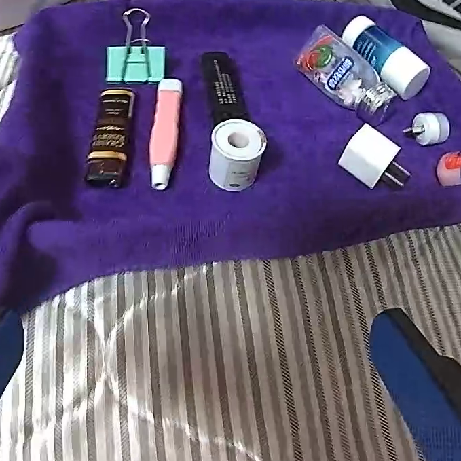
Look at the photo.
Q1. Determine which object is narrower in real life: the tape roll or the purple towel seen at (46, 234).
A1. the tape roll

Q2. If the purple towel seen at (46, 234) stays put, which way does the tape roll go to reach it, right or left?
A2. left

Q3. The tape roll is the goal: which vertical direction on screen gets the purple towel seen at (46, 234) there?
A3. up

